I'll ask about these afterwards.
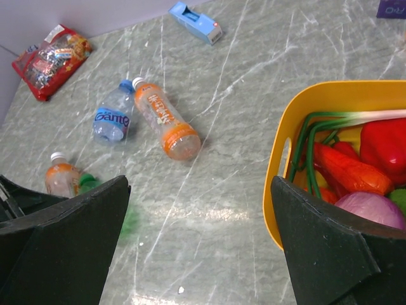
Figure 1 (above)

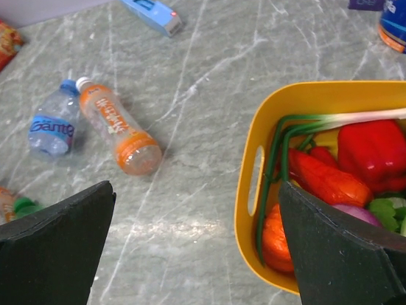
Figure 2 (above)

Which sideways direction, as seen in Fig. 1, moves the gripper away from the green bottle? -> Right.
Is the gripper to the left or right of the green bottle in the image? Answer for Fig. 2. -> Right.
